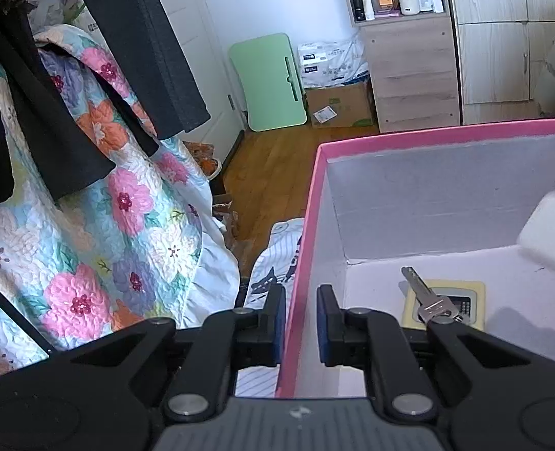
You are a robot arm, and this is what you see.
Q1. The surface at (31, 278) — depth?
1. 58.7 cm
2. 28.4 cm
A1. 1.

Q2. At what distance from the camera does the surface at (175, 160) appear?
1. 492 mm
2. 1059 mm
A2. 2.

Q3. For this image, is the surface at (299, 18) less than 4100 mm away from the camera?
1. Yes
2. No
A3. 1.

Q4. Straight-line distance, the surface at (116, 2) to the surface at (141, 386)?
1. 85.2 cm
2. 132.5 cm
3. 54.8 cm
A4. 1.

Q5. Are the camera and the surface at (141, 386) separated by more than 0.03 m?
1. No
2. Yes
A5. 2.

